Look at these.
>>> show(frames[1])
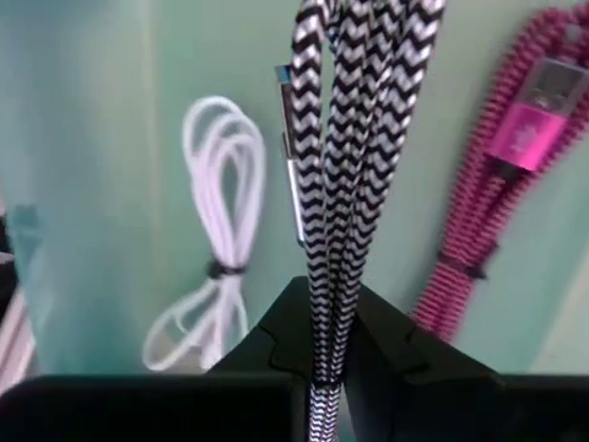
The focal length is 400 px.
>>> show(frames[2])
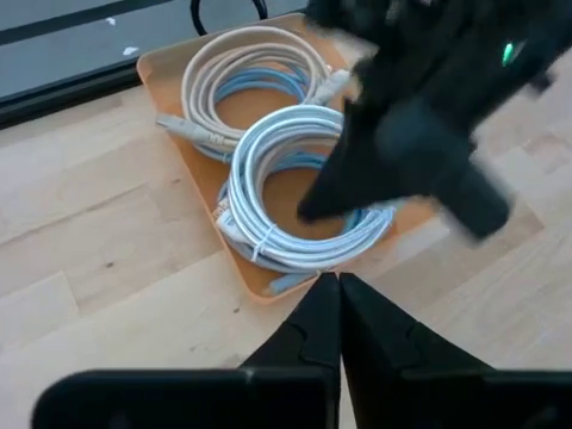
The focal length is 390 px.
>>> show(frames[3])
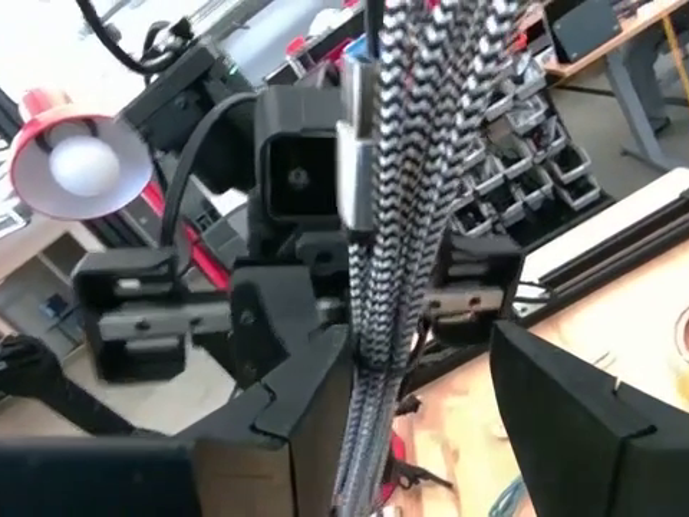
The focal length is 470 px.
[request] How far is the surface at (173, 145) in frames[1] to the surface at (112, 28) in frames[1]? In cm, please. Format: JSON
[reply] {"estimate_cm": 4.6}
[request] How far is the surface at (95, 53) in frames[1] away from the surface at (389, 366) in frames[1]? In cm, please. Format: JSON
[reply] {"estimate_cm": 15.1}
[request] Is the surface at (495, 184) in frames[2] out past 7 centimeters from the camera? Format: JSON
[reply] {"estimate": true}
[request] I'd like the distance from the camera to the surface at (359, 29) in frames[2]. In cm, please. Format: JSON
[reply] {"estimate_cm": 16.9}
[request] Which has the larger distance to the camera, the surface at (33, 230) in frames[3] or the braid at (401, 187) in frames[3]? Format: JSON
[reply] {"estimate": "surface at (33, 230) in frames[3]"}
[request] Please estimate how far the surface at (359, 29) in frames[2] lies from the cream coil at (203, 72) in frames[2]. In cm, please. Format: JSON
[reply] {"estimate_cm": 24.3}
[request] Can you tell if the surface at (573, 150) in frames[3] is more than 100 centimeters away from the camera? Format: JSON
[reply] {"estimate": true}
